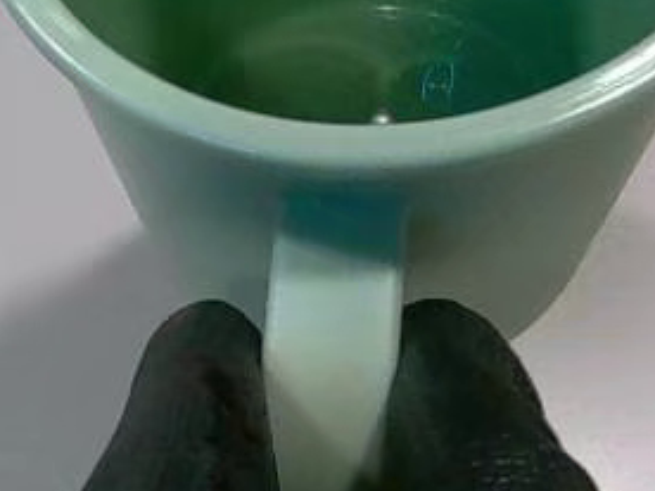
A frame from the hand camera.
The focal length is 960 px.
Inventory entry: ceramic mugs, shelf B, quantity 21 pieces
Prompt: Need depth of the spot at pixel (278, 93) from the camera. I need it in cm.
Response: 17.6

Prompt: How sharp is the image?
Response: Somewhat soft and blurry

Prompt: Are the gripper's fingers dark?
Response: Yes, the gripper's fingers are black.

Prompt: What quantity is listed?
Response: 21 pieces

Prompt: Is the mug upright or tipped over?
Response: Upright

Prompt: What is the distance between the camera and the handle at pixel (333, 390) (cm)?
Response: 8.1

